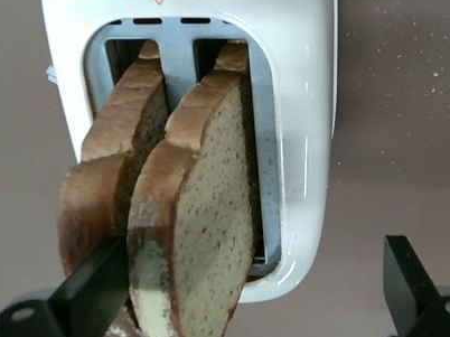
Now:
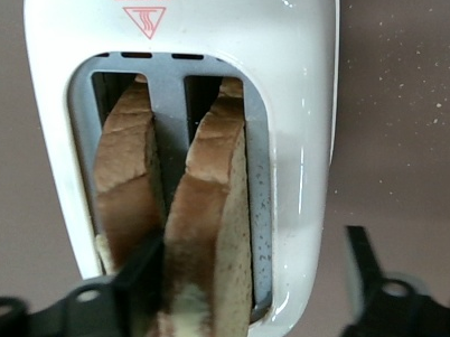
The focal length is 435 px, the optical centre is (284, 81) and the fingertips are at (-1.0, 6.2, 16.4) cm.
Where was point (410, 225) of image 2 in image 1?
[412, 193]
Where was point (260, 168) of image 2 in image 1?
[266, 124]
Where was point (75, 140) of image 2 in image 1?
[92, 107]
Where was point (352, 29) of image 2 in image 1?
[349, 3]
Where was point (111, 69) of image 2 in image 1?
[123, 37]
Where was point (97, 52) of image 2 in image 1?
[111, 19]
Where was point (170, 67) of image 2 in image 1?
[179, 32]
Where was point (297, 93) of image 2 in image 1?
[299, 51]
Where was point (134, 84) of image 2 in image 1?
[145, 51]
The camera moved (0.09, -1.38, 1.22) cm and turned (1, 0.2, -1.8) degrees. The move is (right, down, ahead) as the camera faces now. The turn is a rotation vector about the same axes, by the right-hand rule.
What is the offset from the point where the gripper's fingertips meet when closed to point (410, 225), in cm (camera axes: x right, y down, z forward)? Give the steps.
Match in image 1: (412, 193)
Lens distortion: small
Without the rotation = (412, 193) rotated by (-1, -0.2, 1.8) degrees = (407, 205)
Parallax in y = 205 - 225 = -20 px
Pixels from centre = 205 - 81 = 124 px
Depth = (focal length * move down - pixels from centre * move ahead) / parallax = (435 * (-1.38) - 124 * 1.22) / (-20) = (-600.3 - 151.28) / (-20) = -751.58 / (-20) = 37.6 cm
Right of the camera = (x - centre x) * depth / focal length = (410 - 284) * 37.6 / 435 = 10.9 cm
Down from the camera = (y - centre y) * depth / focal length = (225 - 81) * 37.6 / 435 = 12.4 cm
Offset = (right, down, depth) - fingertips = (10.9, 12.4, 37.6) - (-1.0, 6.2, 16.4) = (11.9, 6.2, 21.2) cm
Between the fingers? no
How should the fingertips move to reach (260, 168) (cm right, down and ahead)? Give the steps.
Match in image 1: (266, 124)
Lens distortion: small
Without the rotation = (266, 124) rotated by (-1, -0.2, 1.8) degrees = (263, 131)
Parallax in y = 131 - 168 = -37 px
Pixels from centre = 131 - 81 = 50 px
Depth = (focal length * move down - pixels from centre * move ahead) / parallax = (435 * (-1.38) - 50 * 1.22) / (-37) = (-600.3 - 61) / (-37) = -661.3 / (-37) = 17.9 cm
Right of the camera = (x - centre x) * depth / focal length = (260 - 284) * 17.9 / 435 = -1.0 cm
Down from the camera = (y - centre y) * depth / focal length = (168 - 81) * 17.9 / 435 = 3.6 cm
Offset = (right, down, depth) - fingertips = (-1.0, 3.6, 17.9) - (-1.0, 6.2, 16.4) = (0.0, -2.6, 1.5) cm
Between the fingers? no
